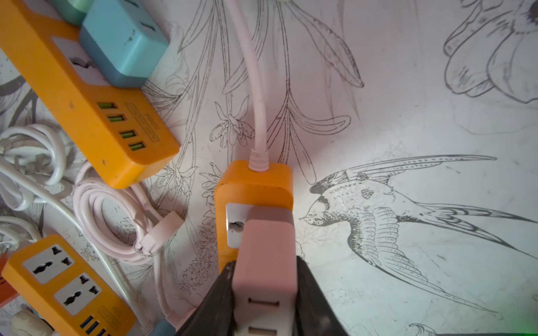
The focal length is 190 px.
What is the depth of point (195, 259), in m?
0.20
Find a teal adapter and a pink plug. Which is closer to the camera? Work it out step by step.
Teal adapter: pixel (122, 43), depth ≈ 12.3 cm
Pink plug: pixel (264, 256), depth ≈ 7.9 cm
Depths: 7.9 < 12.3
Closer to the camera: pink plug
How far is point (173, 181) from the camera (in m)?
0.18
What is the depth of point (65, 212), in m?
0.20
